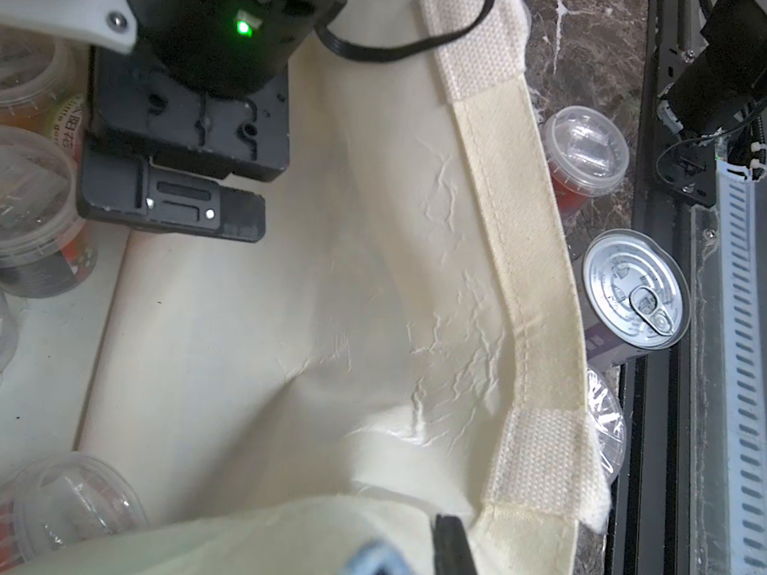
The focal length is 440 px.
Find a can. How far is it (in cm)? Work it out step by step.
Location: (631, 282)
Edges: (624, 229), (642, 354)
Size in the image = sqrt((642 - 624)^2 + (354 - 229)^2) = 126 px
True size: about 7.6 cm
Distance = focal length * true size / size in the image = 440 * 7.6 / 126 = 26.5 cm
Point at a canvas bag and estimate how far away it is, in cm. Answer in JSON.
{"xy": [299, 389], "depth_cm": 25.1}
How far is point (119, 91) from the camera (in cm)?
14.3
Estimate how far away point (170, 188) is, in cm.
16.7
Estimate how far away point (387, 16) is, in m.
0.174
